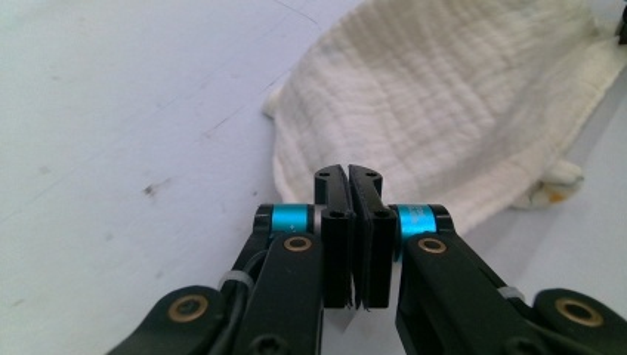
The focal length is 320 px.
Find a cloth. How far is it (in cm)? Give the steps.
Position in the image: (374, 107)
Endpoints: (271, 116), (589, 116)
Size in pixels = 589 - 271 = 318 px
Real size ≈ 18.4 cm
Depth = focal length · real size / size in pixels = 320 · 18.4 / 318 = 18.5 cm
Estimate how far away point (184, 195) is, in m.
0.158
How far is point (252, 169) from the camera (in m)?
0.167
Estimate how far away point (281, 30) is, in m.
0.232
